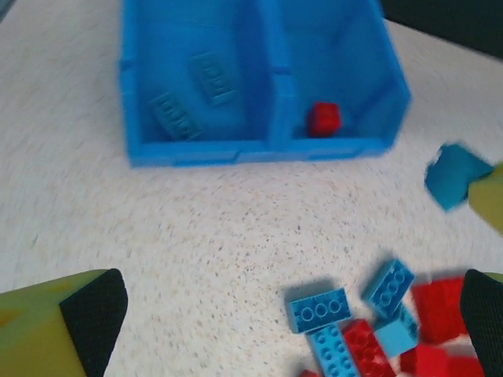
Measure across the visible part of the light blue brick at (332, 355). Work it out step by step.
Actual size: about 3.1 cm
Edge pixels: (319, 362), (347, 349)
Size in the image = sqrt((347 - 319)^2 + (362 - 349)^2) = 31 px
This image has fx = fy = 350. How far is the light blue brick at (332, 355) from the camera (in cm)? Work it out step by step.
Distance from the camera = focal length * actual size / size in the image = 350 * 3.1 / 31 = 35.0 cm
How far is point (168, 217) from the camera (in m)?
0.378
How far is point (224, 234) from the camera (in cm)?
38.9
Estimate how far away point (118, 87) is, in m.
0.421
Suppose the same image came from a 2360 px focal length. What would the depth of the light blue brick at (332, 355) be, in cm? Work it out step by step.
Distance from the camera = focal length * actual size / size in the image = 2360 * 3.1 / 31 = 236.0 cm
